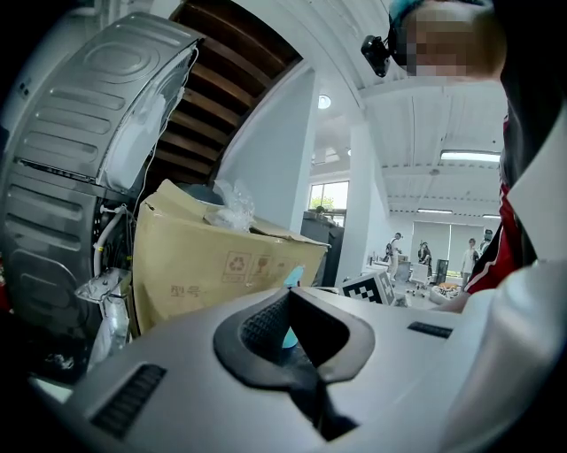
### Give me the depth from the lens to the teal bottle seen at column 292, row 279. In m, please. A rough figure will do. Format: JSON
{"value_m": 0.30}

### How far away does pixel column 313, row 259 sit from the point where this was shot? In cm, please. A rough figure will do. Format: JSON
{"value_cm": 44}

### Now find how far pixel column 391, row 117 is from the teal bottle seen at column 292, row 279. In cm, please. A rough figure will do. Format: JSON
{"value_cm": 243}

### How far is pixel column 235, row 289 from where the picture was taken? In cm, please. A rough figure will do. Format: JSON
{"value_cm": 27}

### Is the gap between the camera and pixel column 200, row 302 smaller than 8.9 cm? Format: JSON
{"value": false}

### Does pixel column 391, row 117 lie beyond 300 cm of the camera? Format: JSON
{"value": false}

